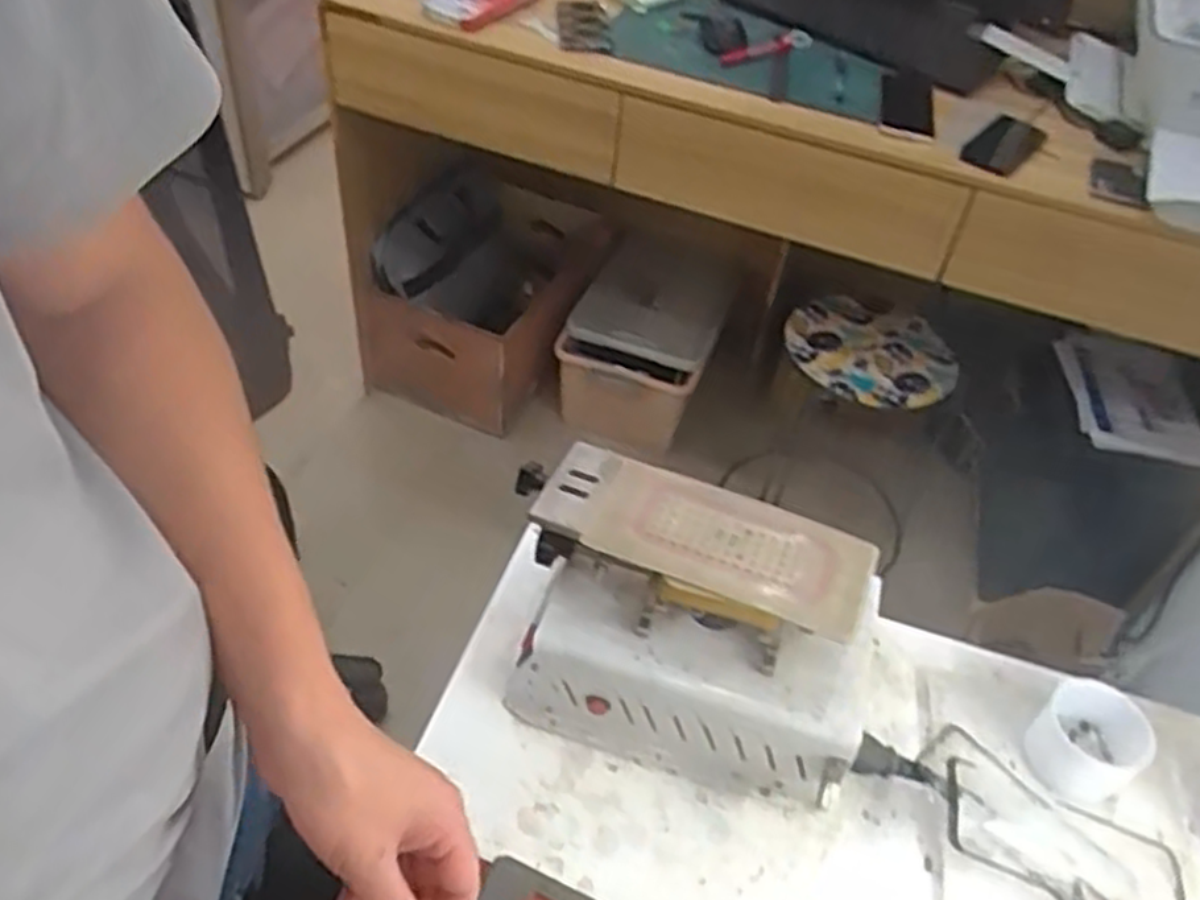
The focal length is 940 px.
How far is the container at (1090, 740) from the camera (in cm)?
63.9
